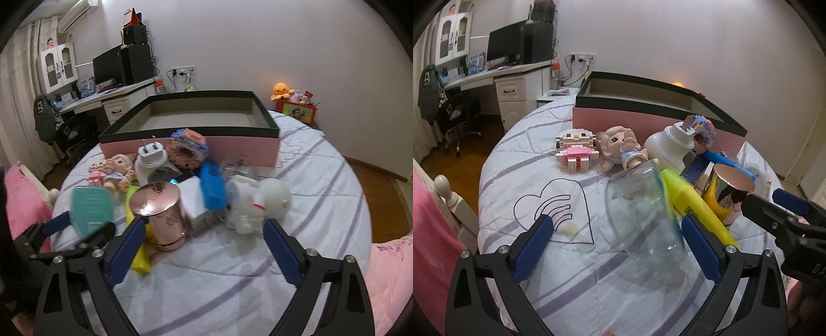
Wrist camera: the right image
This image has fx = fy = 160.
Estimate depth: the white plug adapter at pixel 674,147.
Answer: roughly 156 mm
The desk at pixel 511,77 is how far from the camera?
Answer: roughly 791 mm
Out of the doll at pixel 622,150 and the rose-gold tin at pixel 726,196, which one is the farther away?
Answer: the doll
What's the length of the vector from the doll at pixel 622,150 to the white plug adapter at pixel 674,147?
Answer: roughly 55 mm
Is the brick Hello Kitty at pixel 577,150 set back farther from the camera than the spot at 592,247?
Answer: yes
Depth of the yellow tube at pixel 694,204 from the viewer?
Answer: roughly 115 mm
